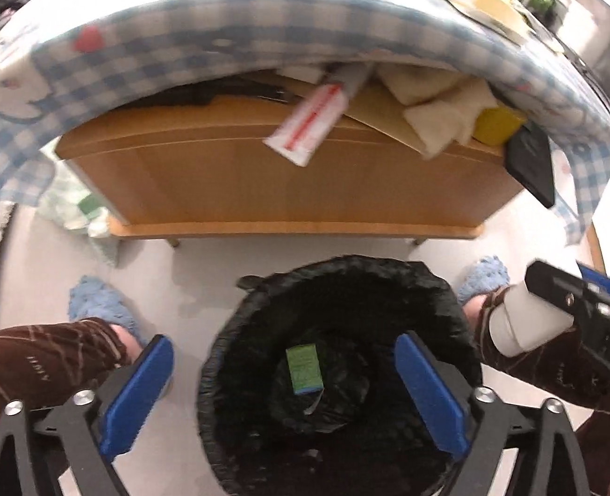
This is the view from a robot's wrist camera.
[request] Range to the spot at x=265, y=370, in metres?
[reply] 0.388 metres.
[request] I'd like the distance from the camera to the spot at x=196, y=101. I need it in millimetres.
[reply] 208 millimetres.
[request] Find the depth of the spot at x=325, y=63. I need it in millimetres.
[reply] 208 millimetres.
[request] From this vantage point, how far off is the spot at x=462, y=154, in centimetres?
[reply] 25.0 centimetres.
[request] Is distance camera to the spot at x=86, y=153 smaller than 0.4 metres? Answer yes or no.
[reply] Yes.
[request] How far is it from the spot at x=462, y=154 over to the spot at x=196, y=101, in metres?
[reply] 0.255 metres.
